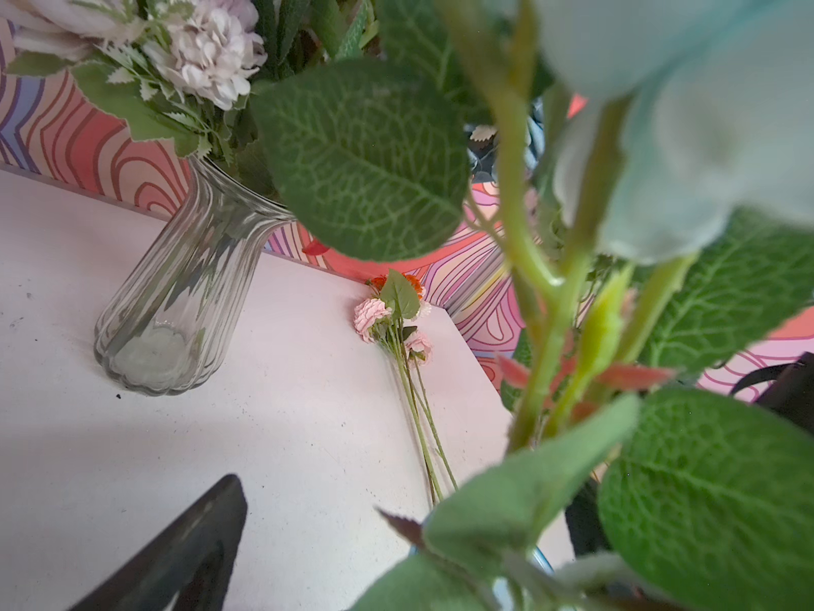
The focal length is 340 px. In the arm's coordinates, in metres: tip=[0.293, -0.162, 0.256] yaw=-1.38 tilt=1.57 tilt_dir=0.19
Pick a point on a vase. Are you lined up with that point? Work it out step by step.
Vase: pixel (166, 323)
Going straight down, the gripper lands at: (404, 494)
Offset right in the image ≈ -0.116 m
Offset up in the image ≈ 0.175 m
Image right, in the arm's axes = (cos(yaw), sin(yaw)) = (cos(-1.38), sin(-1.38)) = (0.190, -0.982)
Image up, in the arm's axes = (-sin(yaw), cos(yaw)) = (0.982, 0.190)
Move = offset right × image right + offset up × image up = -0.116 × (0.190, -0.982) + 0.175 × (0.982, 0.190) = (0.150, 0.147) m
Target = tip + move = (0.293, -0.162) + (0.150, 0.147) = (0.443, -0.015) m
Length of the move = √(0.150² + 0.147²) = 0.210 m
Lined up (within 0.02 m)? 0.210 ≥ 0.02, so no
